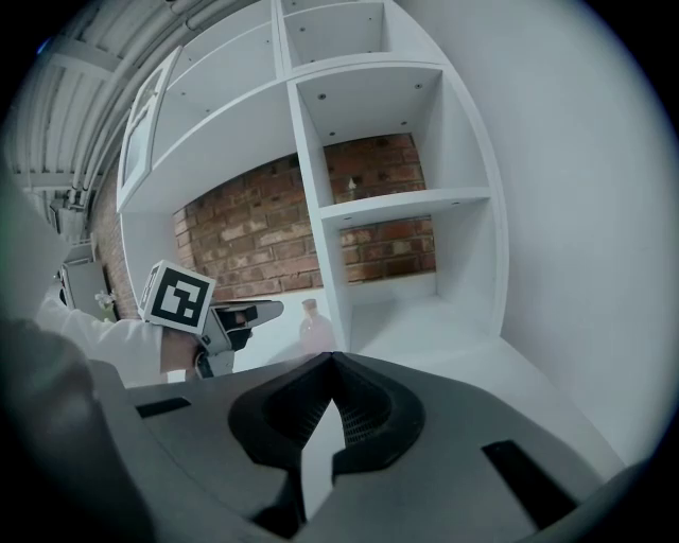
The depth at the spot at (292, 242) is 52.7 cm.
The spot at (469, 314) appears at a camera distance of 27.2 cm.
In this image, the depth of the spot at (451, 196) is roughly 17.8 cm.
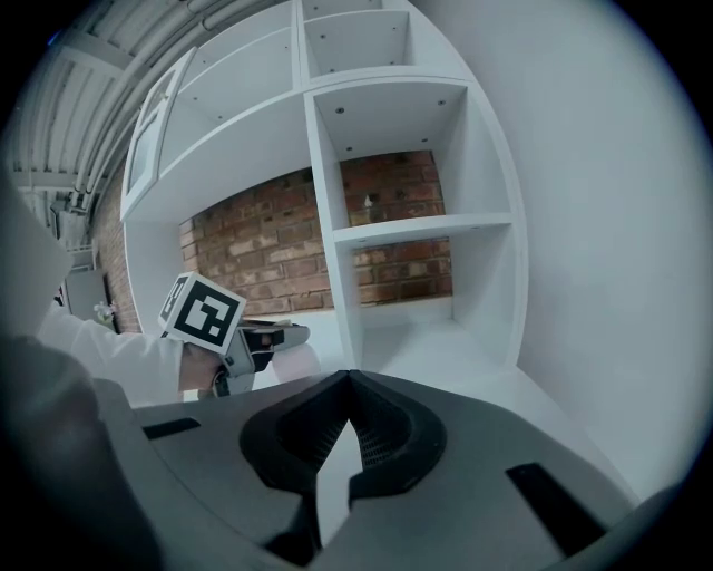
The depth at the spot at (289, 289) is 55.2 cm.
The spot at (292, 346) appears at a camera distance of 22.9 cm.
In this image, the depth of the spot at (216, 197) is roughly 41.8 cm.
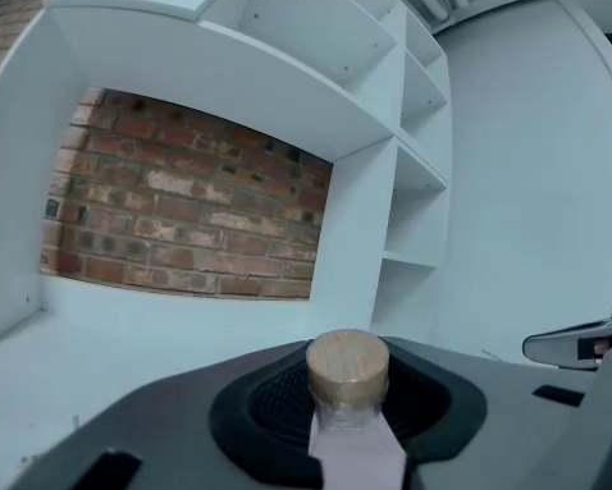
The depth at the spot at (269, 128) is 43.2 cm.
The spot at (507, 340) appears at a camera distance of 41.9 cm.
In this image, the depth of the spot at (401, 191) is roughly 59.4 cm.
